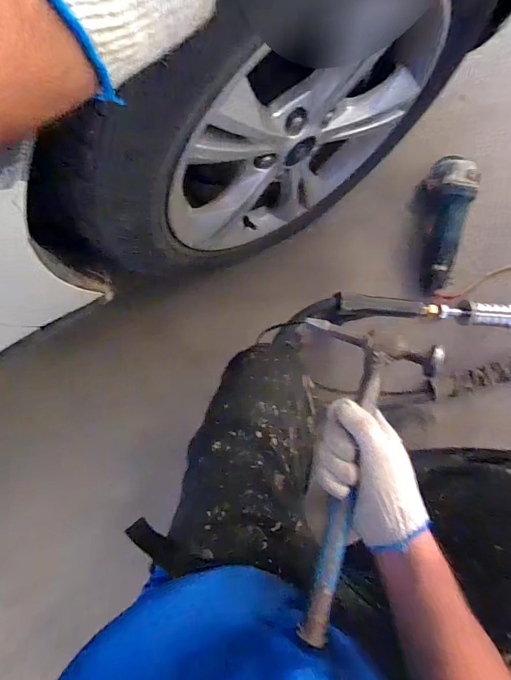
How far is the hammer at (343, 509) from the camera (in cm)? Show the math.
Edge pixels: (435, 347), (309, 646)
Actual size across the line of sight ≈ 31.7 cm
Size in the image = √((435 − 309)² + (646 − 347)²) = 324 px
Focal length ≈ 350 px
Distance = focal length × actual size / size in the image = 350 × 31.7 / 324 = 34.2 cm
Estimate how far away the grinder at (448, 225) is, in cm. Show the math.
Edge pixels: (467, 159), (423, 293)
Actual size across the line of sight ≈ 28.3 cm
Size in the image = √((467 − 423)² + (293 − 159)²) = 141 px
Distance = focal length × actual size / size in the image = 350 × 28.3 / 141 = 70.2 cm
